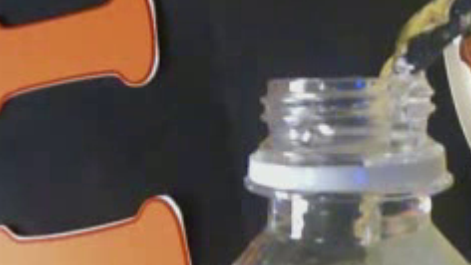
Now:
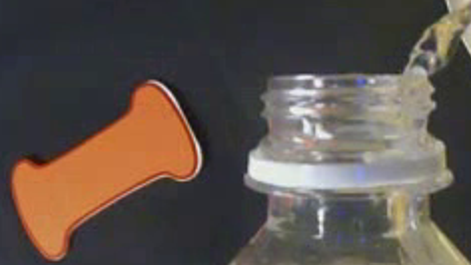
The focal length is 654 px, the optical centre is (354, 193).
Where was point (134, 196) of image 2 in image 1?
[78, 84]
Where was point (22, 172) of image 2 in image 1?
out of view
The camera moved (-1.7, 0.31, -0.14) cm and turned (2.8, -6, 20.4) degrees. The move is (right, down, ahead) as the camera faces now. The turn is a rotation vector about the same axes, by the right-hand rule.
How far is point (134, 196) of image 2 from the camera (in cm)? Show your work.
In image 1: (78, 84)
Lens distortion: too large to triangulate
Depth ≈ 83.9 cm
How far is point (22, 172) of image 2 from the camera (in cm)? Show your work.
In image 1: out of view, so can't triangulate
Depth ≈ 88.6 cm
